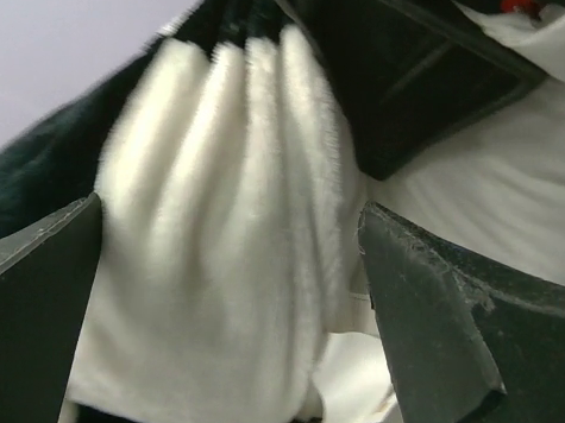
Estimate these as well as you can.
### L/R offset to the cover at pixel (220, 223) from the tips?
left 0.5 cm

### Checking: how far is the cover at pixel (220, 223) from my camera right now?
14.4 cm

